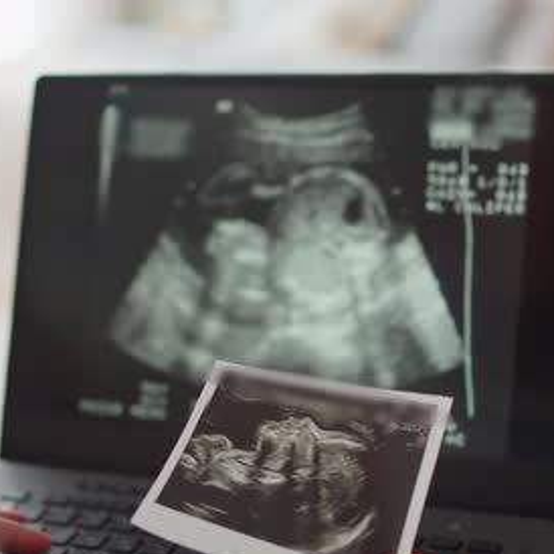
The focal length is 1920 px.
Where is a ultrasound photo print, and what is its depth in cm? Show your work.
Pixel: (304, 474)
Edges: (158, 482), (433, 466)
Size in the image = sqrt((433 - 158)**2 + (482 - 466)**2) = 275 px
Physical size ~ 12.9 cm
Depth = focal length * physical size / size in the image = 1920 * 12.9 / 275 = 90.1 cm
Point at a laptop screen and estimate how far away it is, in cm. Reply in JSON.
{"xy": [316, 253], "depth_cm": 114.8}
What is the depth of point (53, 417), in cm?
116.6
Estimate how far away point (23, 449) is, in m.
1.170
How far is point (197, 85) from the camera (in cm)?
116.8
